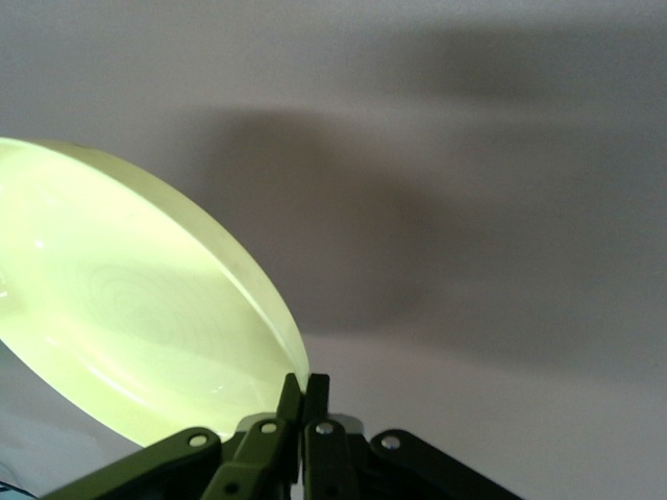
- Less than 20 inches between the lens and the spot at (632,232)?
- Yes.
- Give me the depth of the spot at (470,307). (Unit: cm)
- 29.6 centimeters.
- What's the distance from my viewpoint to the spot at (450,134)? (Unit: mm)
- 239 millimeters.
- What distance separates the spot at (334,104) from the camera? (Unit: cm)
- 24.9 centimeters.
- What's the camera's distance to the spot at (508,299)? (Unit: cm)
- 28.4 centimeters.
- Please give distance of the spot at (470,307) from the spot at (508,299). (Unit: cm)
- 2.7 centimeters.
